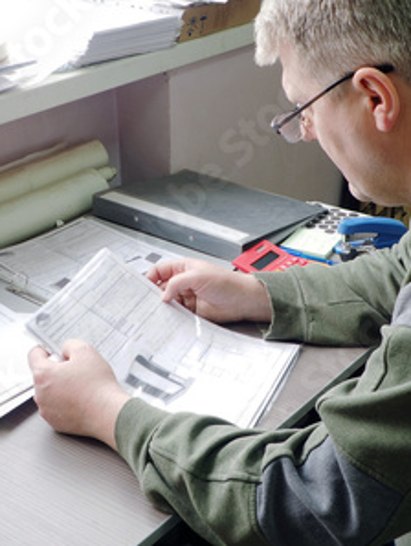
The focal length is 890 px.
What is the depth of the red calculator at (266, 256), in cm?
144.4
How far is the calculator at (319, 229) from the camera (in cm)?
153.2
